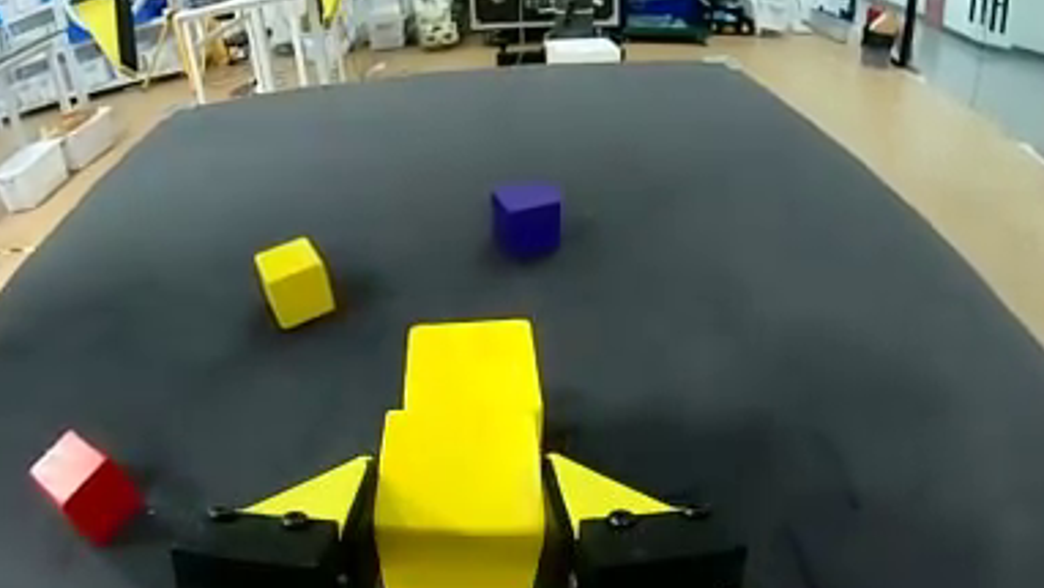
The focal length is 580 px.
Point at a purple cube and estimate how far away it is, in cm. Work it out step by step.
Location: (526, 217)
Opposite edges: (493, 222), (561, 222)
Apparent span = 561 - 493 = 68 px
Actual span ≈ 3.8 cm
Depth = focal length × actual span / apparent span = 580 × 3.8 / 68 = 32.4 cm
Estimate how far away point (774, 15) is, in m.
3.802
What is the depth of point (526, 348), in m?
0.136
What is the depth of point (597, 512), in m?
0.083
